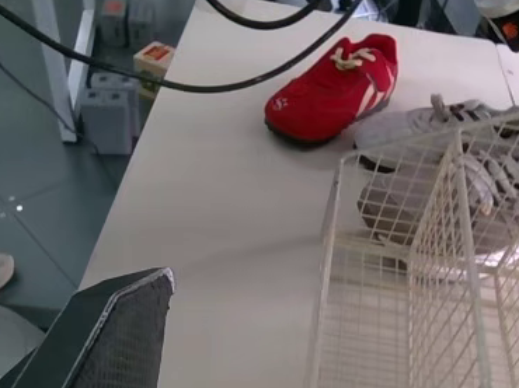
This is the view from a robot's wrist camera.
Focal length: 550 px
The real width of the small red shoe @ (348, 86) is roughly 7.0cm.
